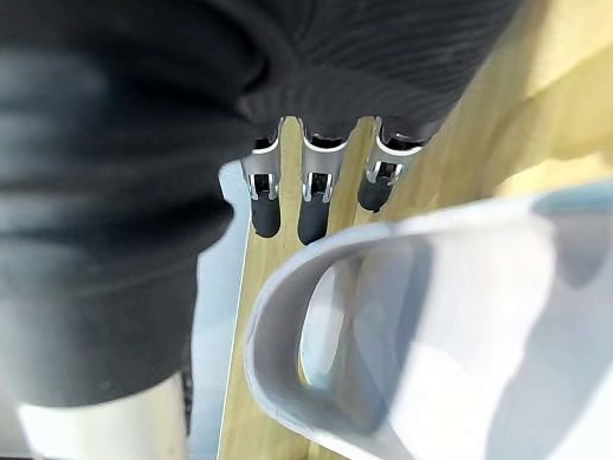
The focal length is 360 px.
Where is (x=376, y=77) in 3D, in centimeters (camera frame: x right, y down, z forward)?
(1.3, -2.8, 6.8)

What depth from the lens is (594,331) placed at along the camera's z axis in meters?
0.093

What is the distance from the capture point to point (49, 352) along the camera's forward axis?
46 millimetres

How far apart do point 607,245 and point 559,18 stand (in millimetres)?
63

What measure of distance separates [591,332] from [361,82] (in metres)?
0.086

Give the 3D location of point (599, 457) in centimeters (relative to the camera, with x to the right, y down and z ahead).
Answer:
(7.4, 5.8, 9.0)

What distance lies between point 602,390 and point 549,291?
0.027 m

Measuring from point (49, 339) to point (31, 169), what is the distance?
2.3 cm

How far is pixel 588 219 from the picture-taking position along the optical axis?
9.6 centimetres

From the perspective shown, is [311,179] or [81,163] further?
[311,179]

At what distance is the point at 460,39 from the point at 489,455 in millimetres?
119

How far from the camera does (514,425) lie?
108 mm

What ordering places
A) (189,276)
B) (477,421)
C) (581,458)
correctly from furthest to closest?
(477,421), (581,458), (189,276)

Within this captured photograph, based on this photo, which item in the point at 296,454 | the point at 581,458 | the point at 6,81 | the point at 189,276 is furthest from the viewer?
the point at 296,454

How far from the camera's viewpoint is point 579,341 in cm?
9.6

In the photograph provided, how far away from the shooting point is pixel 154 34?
0.039 meters

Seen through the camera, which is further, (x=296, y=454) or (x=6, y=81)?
(x=296, y=454)

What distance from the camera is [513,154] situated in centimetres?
12.0

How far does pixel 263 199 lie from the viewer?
0.152 m

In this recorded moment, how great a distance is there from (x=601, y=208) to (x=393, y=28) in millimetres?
75

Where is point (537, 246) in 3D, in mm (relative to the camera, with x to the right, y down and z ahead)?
(66, 5, 107)

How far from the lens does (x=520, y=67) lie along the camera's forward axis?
11.5cm

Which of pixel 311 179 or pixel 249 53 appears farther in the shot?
pixel 311 179
